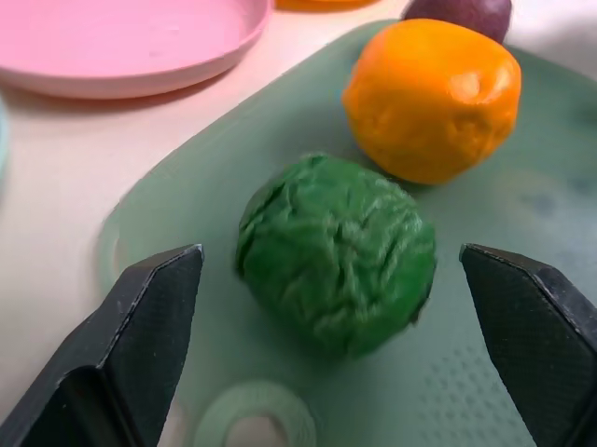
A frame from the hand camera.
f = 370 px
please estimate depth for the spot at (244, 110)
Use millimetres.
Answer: 203 mm.
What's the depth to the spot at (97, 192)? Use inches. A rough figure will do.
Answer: Somewhere near 6 in.
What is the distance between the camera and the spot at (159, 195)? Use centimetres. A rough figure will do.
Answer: I'd estimate 16 cm.
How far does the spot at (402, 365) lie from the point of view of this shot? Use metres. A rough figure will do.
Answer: I'd say 0.12 m.
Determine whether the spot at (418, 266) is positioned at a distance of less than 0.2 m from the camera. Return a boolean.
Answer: True
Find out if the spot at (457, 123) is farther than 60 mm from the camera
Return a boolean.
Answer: True
